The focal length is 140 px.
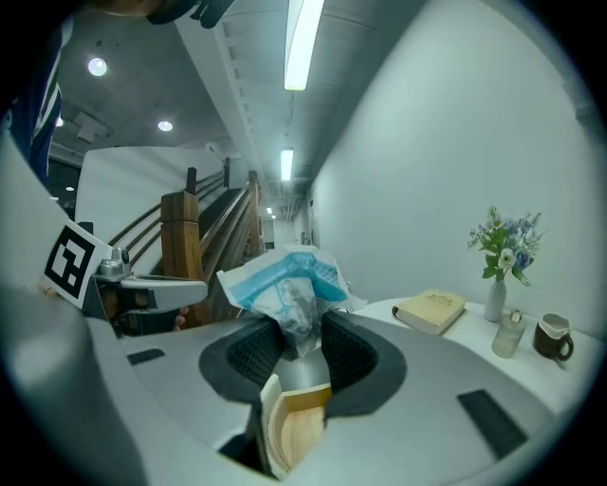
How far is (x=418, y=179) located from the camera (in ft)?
1.87

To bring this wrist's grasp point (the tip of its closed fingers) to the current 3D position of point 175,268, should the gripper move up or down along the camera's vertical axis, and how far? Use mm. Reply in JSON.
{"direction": "down", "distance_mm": 82}

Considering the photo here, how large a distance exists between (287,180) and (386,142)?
2514 millimetres

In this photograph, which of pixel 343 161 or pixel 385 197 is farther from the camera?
pixel 343 161

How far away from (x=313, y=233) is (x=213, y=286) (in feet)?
8.44

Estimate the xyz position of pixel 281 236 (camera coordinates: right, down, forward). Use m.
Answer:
(-0.762, -0.153, 4.954)

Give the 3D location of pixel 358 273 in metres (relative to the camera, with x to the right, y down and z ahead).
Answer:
(0.530, 0.315, 1.307)

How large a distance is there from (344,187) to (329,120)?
1.08 metres

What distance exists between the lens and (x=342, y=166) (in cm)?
145.3

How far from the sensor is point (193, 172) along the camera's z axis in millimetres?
2428

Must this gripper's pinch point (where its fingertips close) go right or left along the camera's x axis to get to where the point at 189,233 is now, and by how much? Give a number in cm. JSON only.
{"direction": "left", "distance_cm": 57.3}

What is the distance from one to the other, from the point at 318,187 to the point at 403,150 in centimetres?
203.3

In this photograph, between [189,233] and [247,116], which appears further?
[247,116]

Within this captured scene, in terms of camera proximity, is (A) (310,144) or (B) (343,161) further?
(A) (310,144)

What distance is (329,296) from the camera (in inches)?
3.77

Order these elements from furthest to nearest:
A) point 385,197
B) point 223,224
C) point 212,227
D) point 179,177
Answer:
point 179,177 → point 223,224 → point 212,227 → point 385,197

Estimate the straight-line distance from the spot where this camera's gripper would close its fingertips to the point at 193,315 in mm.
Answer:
817

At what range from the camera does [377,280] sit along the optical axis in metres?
1.01

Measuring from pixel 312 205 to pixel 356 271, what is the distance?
2.24 meters

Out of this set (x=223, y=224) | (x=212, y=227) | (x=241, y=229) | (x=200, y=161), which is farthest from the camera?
(x=200, y=161)

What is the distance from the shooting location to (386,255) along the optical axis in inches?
34.98

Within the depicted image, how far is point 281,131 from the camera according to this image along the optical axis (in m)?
1.79

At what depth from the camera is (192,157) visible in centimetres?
239.8

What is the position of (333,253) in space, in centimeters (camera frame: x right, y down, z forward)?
(43.5, 18.3, 201.4)

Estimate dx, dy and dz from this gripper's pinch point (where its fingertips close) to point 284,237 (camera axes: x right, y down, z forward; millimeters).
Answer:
(-656, -172, 4859)

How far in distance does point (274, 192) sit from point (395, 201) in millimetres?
3789

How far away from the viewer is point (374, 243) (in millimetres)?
1032
